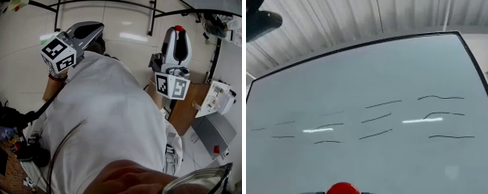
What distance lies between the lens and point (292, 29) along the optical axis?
179.7 centimetres

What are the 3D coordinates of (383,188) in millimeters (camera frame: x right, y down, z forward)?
(58, 264, 356)

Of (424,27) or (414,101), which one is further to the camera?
(424,27)

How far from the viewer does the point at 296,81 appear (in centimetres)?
65.6

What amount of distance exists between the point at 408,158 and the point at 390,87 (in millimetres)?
262

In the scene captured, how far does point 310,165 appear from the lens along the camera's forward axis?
0.424 m

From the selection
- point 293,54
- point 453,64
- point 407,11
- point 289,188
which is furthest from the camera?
point 293,54

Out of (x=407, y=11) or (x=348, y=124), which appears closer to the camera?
(x=348, y=124)

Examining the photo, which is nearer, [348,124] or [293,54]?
[348,124]

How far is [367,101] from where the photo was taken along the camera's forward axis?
1.686 feet

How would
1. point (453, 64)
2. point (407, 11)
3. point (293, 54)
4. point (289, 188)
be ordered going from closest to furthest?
point (289, 188) → point (453, 64) → point (407, 11) → point (293, 54)

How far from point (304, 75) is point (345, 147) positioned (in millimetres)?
436

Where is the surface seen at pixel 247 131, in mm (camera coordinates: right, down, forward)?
(-655, 164, 569)

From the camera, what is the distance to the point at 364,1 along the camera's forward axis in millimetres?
1639

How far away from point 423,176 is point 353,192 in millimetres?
360

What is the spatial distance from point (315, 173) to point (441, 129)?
45.1 centimetres

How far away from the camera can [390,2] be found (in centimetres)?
167.4

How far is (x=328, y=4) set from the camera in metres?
1.610

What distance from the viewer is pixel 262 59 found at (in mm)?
2072

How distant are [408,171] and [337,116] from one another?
30.8 centimetres

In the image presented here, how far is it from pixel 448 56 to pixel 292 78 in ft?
2.416

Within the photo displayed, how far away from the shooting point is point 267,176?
1.384 ft

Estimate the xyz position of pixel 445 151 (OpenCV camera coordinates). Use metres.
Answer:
(0.245, 0.154, 0.382)
